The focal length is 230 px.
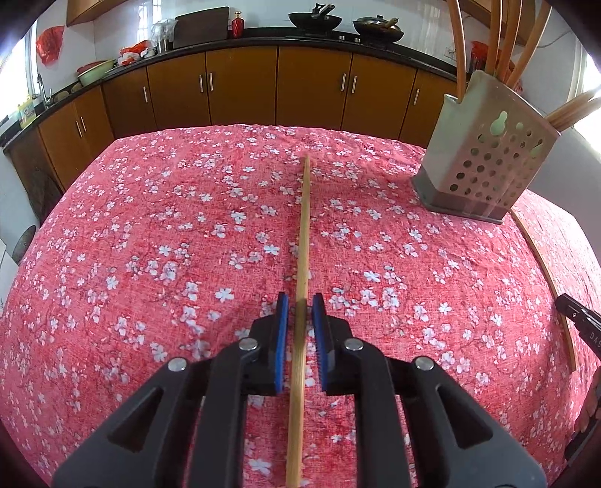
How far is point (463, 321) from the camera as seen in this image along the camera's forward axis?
126 millimetres

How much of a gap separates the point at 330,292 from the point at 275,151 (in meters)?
0.171

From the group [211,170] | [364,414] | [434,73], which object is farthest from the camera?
[434,73]

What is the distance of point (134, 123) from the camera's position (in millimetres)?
1036

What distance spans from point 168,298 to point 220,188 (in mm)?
109

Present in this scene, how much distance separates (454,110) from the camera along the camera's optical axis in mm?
137

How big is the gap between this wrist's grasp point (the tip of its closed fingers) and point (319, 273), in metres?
0.025

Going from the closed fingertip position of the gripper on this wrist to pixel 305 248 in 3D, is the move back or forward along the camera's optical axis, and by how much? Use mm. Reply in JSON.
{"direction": "forward", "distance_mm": 22}

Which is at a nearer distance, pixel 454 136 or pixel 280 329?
pixel 280 329

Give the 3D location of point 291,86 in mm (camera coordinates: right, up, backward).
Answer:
(-42, 832, -1002)

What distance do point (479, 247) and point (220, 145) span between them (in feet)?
0.986

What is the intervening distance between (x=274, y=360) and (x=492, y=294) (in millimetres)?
181

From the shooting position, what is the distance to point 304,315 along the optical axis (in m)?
0.122

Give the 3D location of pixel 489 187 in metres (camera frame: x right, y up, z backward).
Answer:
(0.189, 0.057, -0.166)

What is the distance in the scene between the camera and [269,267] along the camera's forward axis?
145 millimetres

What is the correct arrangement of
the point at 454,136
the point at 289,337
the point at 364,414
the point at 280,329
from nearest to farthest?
the point at 364,414
the point at 280,329
the point at 289,337
the point at 454,136

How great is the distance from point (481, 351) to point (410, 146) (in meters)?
0.275

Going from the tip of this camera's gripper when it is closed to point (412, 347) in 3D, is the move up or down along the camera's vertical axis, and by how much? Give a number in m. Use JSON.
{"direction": "down", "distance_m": 0.026}

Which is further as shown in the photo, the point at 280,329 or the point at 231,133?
the point at 231,133

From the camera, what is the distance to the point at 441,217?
7.61 inches

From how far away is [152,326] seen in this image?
11.1cm

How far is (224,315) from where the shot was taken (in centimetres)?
12.2

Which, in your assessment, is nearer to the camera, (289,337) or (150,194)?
(289,337)

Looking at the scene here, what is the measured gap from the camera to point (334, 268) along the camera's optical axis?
149mm

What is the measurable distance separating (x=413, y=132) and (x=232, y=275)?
1.482m

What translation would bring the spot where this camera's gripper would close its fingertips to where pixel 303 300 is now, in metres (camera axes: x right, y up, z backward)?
(0.002, 0.003, 0.003)

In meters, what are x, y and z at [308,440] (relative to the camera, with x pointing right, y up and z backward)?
(0.004, -0.095, -0.082)
